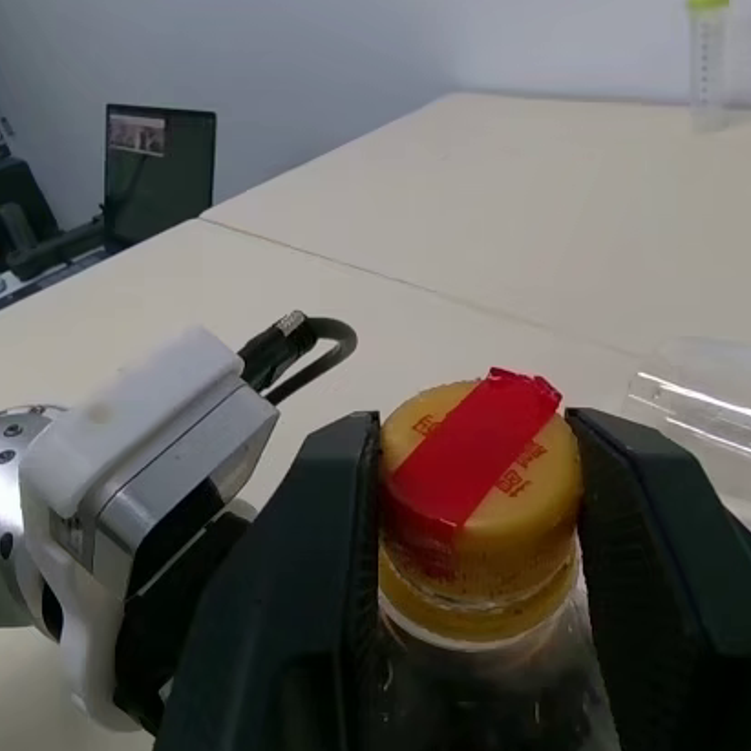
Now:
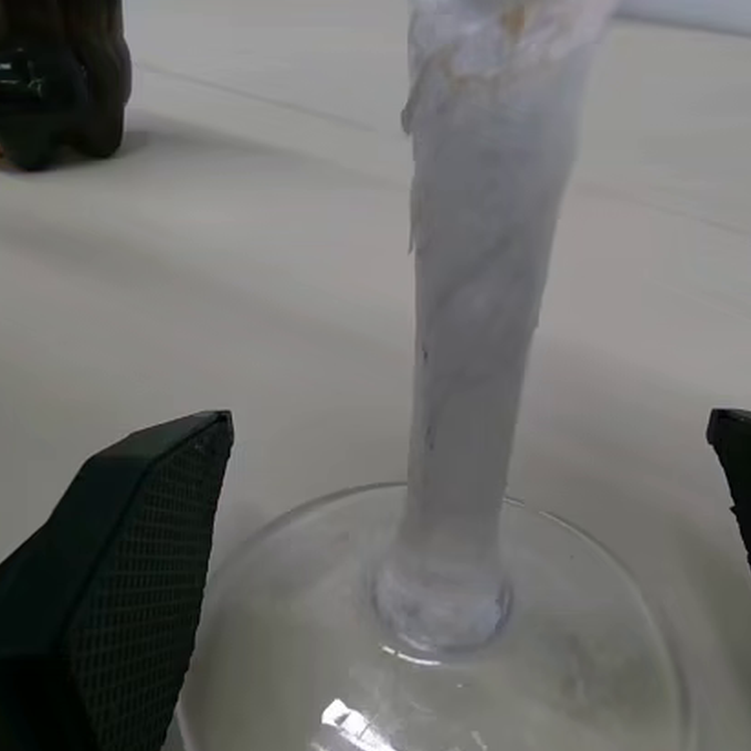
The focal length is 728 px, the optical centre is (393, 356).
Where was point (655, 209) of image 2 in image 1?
out of view
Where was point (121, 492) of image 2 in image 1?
on the gripper
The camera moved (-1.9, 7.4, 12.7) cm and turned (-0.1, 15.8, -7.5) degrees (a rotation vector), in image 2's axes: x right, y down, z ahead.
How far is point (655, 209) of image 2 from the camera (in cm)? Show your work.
In image 1: out of view, so can't triangulate
Depth by eye ≈ 26.7 cm
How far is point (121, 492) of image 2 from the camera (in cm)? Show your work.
In image 1: it moves with the camera, so can't triangulate
Depth by eye ≈ 6.9 cm
